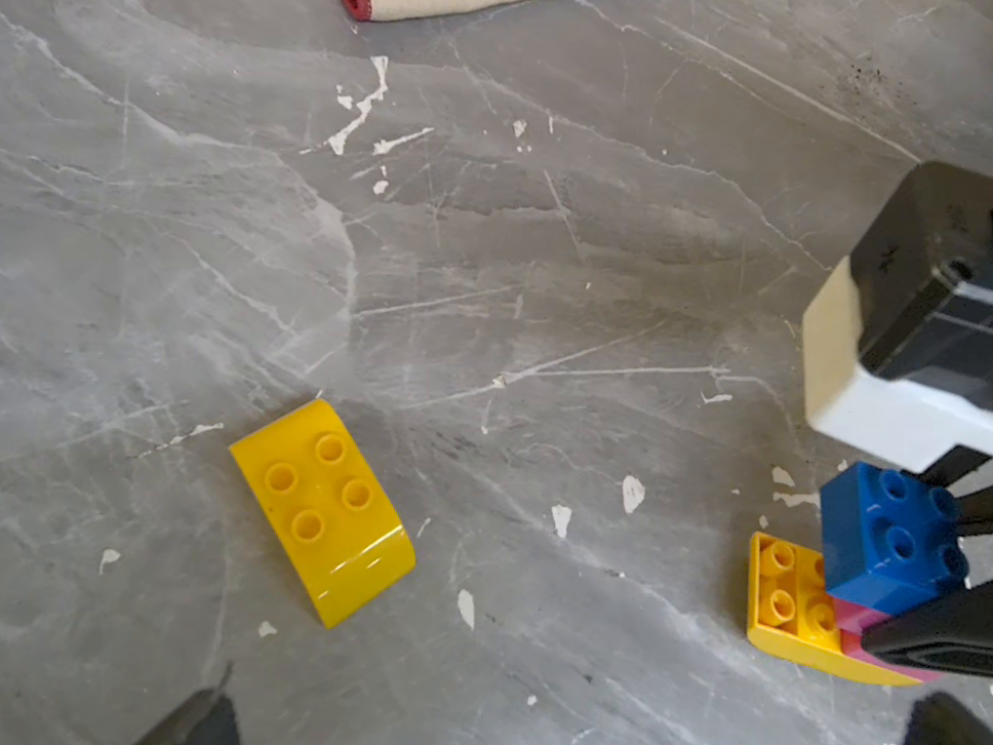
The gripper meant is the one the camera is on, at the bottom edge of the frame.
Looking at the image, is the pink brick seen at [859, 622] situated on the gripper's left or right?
right

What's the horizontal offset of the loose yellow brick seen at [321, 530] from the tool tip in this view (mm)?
71 mm left

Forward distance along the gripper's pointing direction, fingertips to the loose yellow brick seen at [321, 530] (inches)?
3.8 in

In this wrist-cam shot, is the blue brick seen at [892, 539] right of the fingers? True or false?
true

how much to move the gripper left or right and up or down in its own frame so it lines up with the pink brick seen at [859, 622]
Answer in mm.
91 mm right, then 78 mm down

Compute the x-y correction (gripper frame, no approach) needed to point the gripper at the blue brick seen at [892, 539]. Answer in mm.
92 mm right, then 44 mm down

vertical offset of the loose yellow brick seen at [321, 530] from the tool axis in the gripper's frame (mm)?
51 mm down

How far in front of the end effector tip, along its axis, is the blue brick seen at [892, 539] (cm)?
8.5 cm

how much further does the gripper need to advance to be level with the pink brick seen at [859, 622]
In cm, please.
8.8 cm

